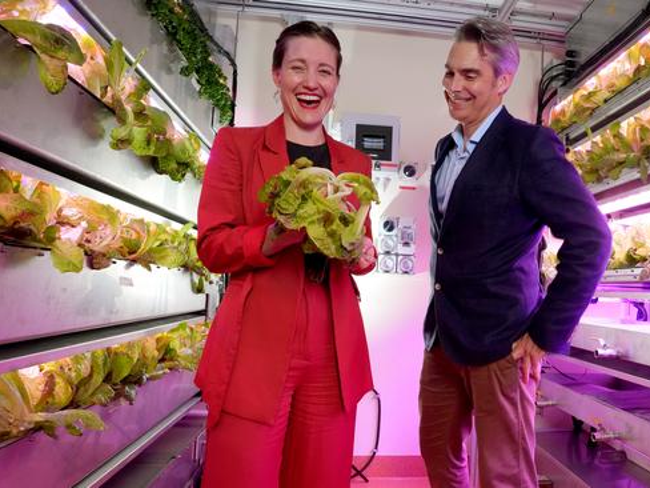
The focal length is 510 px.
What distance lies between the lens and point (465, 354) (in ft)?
5.65

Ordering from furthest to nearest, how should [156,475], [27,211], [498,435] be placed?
1. [156,475]
2. [498,435]
3. [27,211]

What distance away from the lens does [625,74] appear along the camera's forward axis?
2.89m

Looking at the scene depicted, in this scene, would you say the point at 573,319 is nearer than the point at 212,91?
Yes

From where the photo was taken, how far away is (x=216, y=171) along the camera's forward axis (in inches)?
60.9

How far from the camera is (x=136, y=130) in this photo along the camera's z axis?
2.13m

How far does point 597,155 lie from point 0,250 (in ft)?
9.59

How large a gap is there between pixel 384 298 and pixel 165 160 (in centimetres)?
219

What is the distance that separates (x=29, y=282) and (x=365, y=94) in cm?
317

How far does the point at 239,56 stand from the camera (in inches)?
163

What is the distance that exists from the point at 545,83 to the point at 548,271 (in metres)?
1.86

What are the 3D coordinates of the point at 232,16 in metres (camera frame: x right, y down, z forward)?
(-0.73, -1.81, 4.14)

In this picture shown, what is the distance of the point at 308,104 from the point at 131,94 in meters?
0.97

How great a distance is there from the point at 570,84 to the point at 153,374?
11.3 feet

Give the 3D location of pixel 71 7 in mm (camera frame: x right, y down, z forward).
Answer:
(-835, -783, 1764)

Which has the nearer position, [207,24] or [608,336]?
[608,336]

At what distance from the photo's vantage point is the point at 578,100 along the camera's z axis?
3284 mm

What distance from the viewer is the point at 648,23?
270cm

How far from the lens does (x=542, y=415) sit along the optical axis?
3.34 meters

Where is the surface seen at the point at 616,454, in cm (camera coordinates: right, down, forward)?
(170, 123, 286)

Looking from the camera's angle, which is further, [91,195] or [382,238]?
[382,238]

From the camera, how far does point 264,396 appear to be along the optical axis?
54.5 inches

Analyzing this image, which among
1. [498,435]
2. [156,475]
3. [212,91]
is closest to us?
[498,435]
